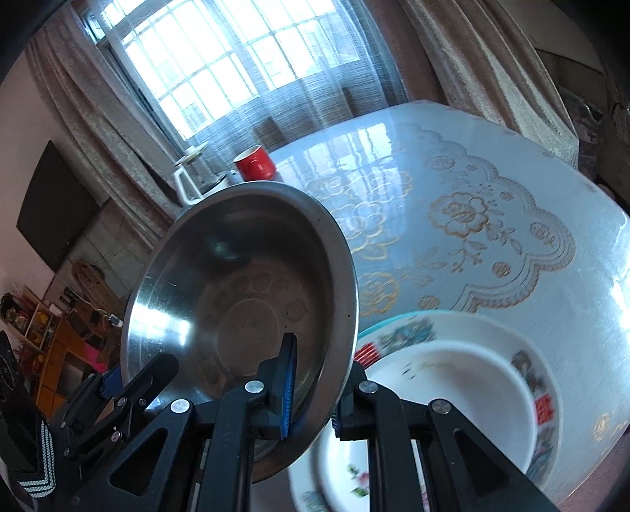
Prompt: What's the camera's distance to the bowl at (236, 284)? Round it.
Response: 0.17 meters

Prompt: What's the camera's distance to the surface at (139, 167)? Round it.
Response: 0.77 meters

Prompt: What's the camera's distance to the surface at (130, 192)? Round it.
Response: 0.90 meters

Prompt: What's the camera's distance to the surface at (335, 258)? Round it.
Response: 0.10 meters

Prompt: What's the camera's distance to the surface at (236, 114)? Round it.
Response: 0.83 meters

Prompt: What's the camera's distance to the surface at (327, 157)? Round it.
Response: 0.53 meters

